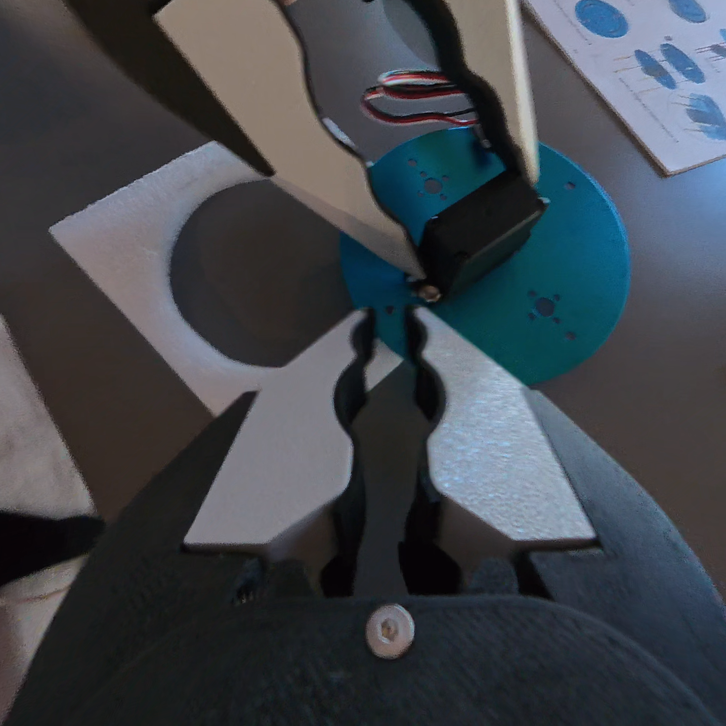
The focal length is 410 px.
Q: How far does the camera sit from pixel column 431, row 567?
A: Approximately 14.1 cm.
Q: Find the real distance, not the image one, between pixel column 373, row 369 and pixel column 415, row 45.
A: Approximately 12.2 cm.
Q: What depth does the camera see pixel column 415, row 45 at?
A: Approximately 14.5 cm.
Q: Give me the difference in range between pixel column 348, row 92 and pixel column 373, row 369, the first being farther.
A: Approximately 5.7 cm.
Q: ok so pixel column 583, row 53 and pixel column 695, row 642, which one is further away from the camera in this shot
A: Pixel column 583, row 53.
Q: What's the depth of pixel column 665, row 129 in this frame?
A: Approximately 22.7 cm.
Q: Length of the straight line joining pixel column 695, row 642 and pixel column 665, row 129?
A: Approximately 28.8 cm.
